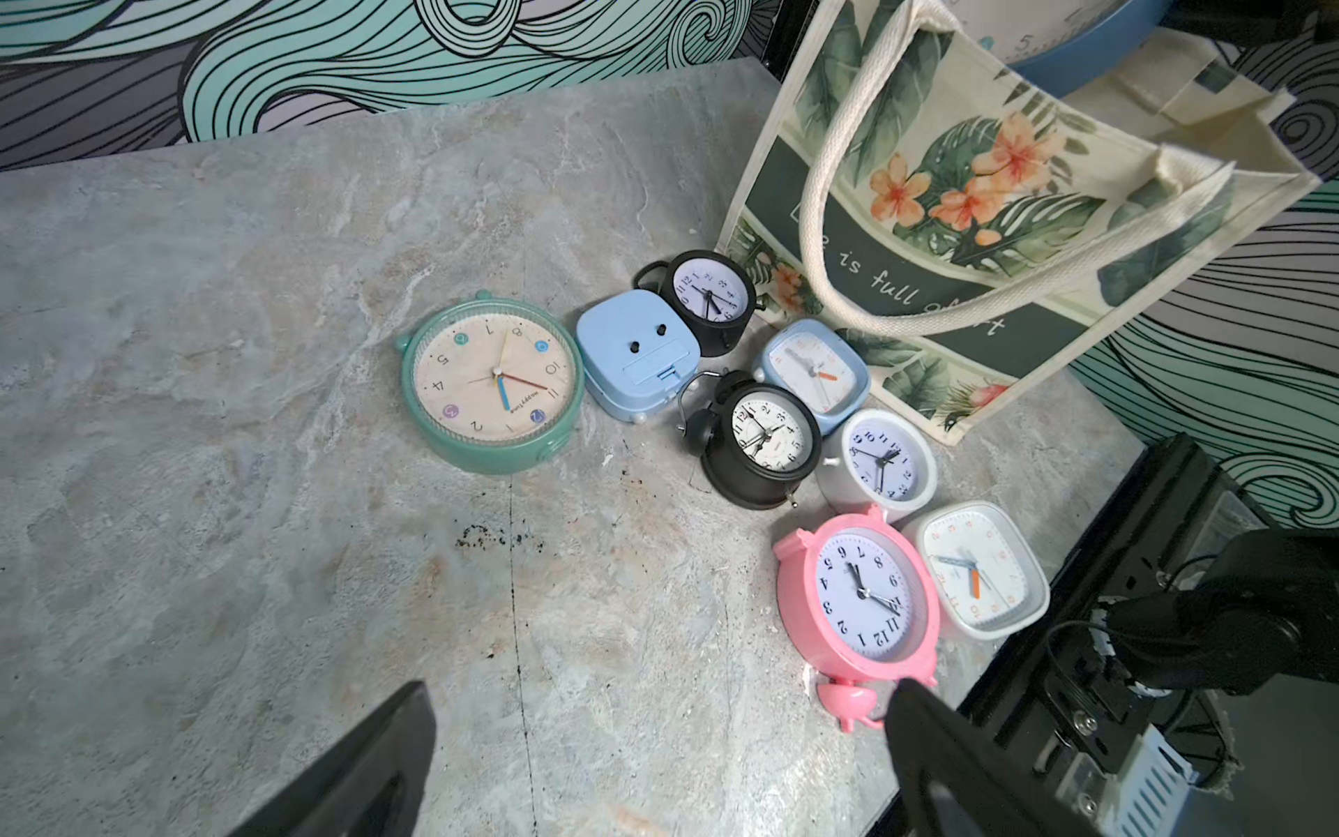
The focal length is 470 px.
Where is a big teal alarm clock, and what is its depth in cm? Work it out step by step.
Location: (490, 367)
Endpoints: (416, 424), (575, 344)
Size in pixels = sqrt((575 - 416)^2 + (424 - 344)^2) = 178 px
Real size: about 12.3 cm
Depth = focal length * real size / size in pixels = 470 * 12.3 / 178 = 32.5 cm
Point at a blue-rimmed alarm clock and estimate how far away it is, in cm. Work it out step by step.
Location: (806, 361)
Endpoints: (773, 337), (858, 408)
Size in pixels = sqrt((858 - 773)^2 + (408 - 337)^2) = 111 px
Real size: about 9.3 cm
Depth = focal length * real size / size in pixels = 470 * 9.3 / 111 = 39.4 cm
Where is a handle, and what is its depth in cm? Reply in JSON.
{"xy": [1197, 176], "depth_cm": 23.7}
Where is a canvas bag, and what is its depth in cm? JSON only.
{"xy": [1015, 213], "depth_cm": 29.1}
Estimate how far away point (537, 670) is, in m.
0.292
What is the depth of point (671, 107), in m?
0.600
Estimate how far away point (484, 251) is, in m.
0.429
